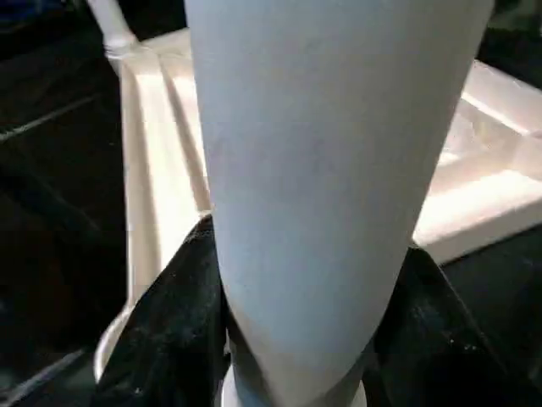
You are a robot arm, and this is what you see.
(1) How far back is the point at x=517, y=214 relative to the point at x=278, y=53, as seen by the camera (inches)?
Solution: 7.7 in
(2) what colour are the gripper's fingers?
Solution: the gripper's fingers are black.
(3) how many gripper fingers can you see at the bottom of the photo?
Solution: there are two gripper fingers.
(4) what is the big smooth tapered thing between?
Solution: the two gripper fingers
